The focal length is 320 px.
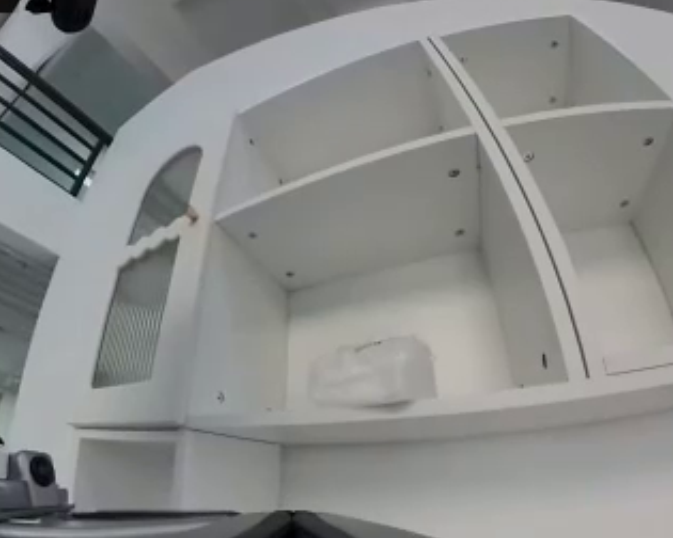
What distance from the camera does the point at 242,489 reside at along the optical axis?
0.37 m

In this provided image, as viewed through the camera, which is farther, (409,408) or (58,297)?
(58,297)

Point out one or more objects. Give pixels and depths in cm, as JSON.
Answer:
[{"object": "pack", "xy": [372, 370], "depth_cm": 26.5}]

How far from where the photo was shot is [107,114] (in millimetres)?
2917

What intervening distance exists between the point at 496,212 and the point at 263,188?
0.47 m

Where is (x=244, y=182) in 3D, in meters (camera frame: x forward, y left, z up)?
(0.621, 0.175, 0.173)

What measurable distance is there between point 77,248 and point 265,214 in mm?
1609

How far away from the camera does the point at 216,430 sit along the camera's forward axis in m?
0.33

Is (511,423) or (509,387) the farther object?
(509,387)

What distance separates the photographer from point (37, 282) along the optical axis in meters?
1.93

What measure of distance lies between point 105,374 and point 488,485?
0.60 meters

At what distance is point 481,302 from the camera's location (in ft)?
1.71

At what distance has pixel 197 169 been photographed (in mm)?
589

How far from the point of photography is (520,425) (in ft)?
1.10

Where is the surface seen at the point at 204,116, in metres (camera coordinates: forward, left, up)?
(1.504, 0.627, 0.780)

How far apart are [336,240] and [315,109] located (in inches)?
12.50

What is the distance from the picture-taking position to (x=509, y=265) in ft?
1.26

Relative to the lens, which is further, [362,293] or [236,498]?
[362,293]
